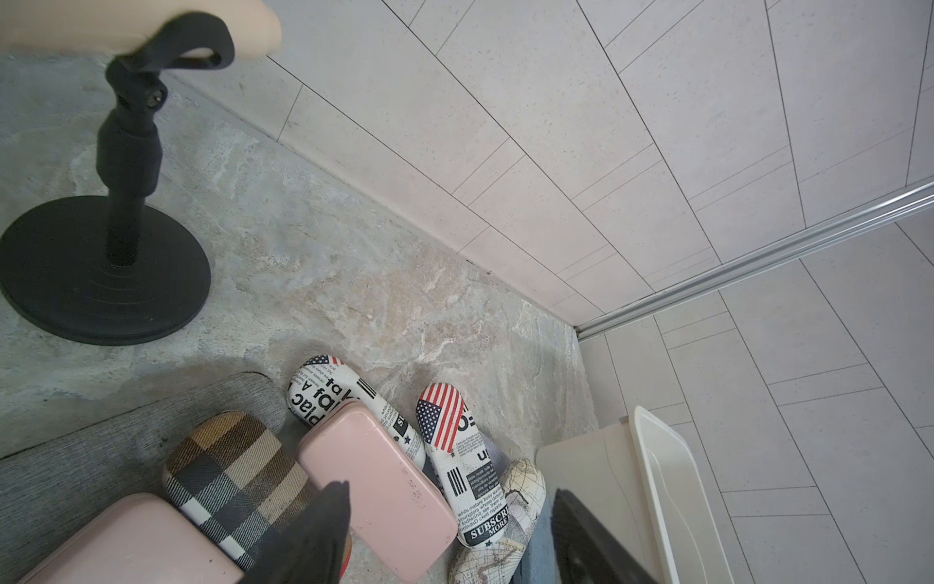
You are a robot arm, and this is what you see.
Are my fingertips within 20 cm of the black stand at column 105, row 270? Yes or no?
no
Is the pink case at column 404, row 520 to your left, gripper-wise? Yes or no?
yes
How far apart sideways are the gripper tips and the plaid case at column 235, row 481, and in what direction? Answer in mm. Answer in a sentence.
Relative to the jaws, the side-to-side position of the plaid case at column 235, row 481 is 139 mm left.
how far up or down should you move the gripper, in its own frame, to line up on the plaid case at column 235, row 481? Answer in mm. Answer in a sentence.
The up/down move of the end effector in its own frame that lines it up with the plaid case at column 235, row 481 is 98 mm down.
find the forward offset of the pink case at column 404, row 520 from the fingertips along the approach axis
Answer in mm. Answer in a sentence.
Depth-wise, along the approach, the pink case at column 404, row 520 lies in front of the fingers by 118 mm.
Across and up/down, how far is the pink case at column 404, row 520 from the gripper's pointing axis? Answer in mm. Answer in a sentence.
In the gripper frame, pointing the fingers straight at the pink case at column 404, row 520 calls for a shift of 44 mm left and 203 mm down.
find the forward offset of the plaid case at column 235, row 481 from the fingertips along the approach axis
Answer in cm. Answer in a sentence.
Along the gripper's pointing direction, the plaid case at column 235, row 481 lies ahead of the fingertips by 7.6 cm.
